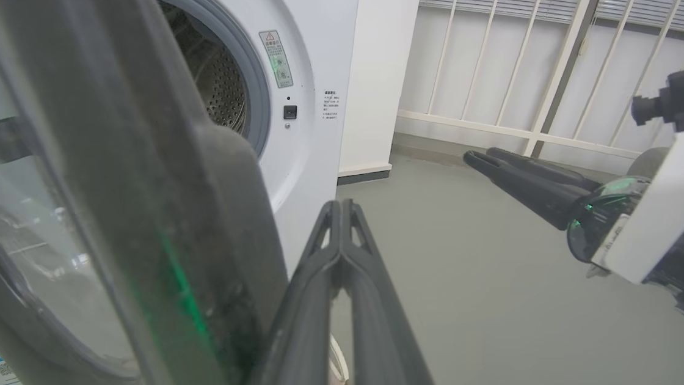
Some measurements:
1. For this image, determine the depth of pixel x=571, y=328. Round it.
75 centimetres
2. How far is pixel x=382, y=128 from where the picture was taken? Round it.
131 centimetres
3. Kindly provide the distance between pixel x=382, y=128 and pixel x=377, y=83. Round it.
20 centimetres
4. how far is pixel x=224, y=76 from pixel x=543, y=289 in real life
Round it.
99 centimetres
5. Estimate the distance from the camera to pixel x=377, y=83. Round it.
120 centimetres
